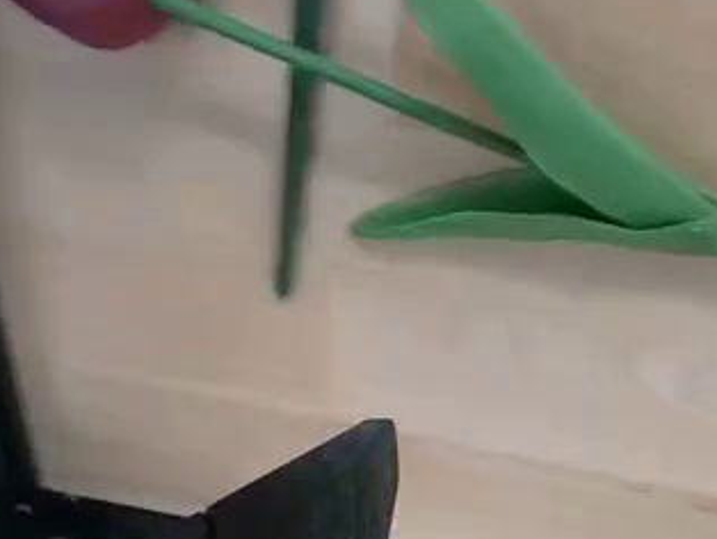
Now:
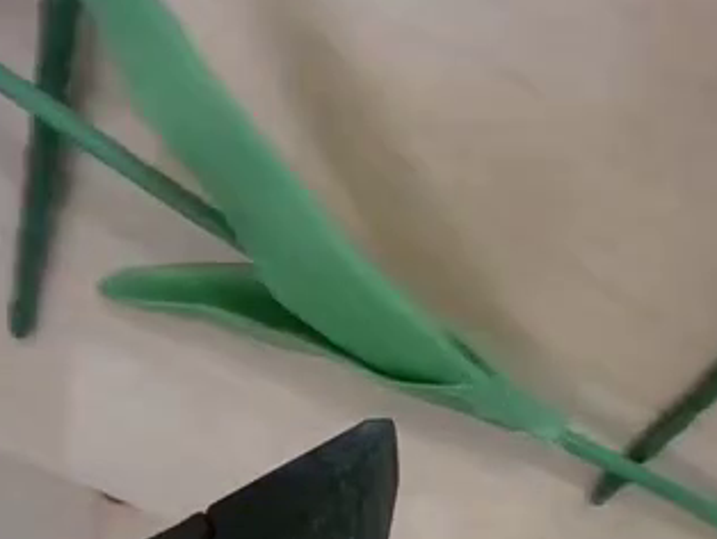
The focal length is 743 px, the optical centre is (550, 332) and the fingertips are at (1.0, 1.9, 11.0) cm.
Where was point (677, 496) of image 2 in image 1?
out of view
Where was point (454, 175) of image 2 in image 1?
[637, 45]
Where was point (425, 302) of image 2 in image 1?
[660, 153]
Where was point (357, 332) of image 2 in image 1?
[617, 192]
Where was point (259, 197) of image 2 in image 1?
[528, 82]
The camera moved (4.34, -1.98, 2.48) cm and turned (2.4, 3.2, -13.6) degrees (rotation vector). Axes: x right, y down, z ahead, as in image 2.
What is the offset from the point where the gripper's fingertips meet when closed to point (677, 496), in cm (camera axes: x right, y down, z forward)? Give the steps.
Same point in image 1: out of view, so can't triangulate
Estimated depth: about 15.3 cm
Right of the camera = (x - centre x) * depth / focal length = (677 - 550) * 15.3 / 743 = 2.6 cm
Down from the camera = (y - centre y) * depth / focal length = (496 - 332) * 15.3 / 743 = 3.4 cm
From the fingertips = (right, down, depth) - fingertips = (2.6, 3.4, 15.3) - (1.0, 1.9, 11.0) = (1.6, 1.5, 4.3) cm
If I closed now, would that point be between the fingertips? no
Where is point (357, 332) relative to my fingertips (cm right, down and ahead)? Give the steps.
Same point in image 1: (617, 192)
Lens distortion: small
With the camera's turn undone = (617, 192) rotated by (-2.4, -3.2, 13.6) degrees = (602, 239)
Parallax in x = 602 - 357 = 245 px
Pixels from centre = 602 - 550 = 52 px
Depth = (focal length * move right - pixels from centre * move ahead) / parallax = (743 * 4.34 - 52 * 2.48) / 245 = (3224.62 - 128.96) / 245 = 3095.66 / 245 = 12.6 cm
Right of the camera = (x - centre x) * depth / focal length = (357 - 550) * 12.6 / 743 = -3.3 cm
Down from the camera = (y - centre y) * depth / focal length = (332 - 332) * 12.6 / 743 = 0.0 cm
From the fingertips = (right, down, depth) - fingertips = (-3.3, 0.0, 12.6) - (1.0, 1.9, 11.0) = (-4.3, -1.9, 1.6) cm
If I closed now, would that point be between the fingertips? no
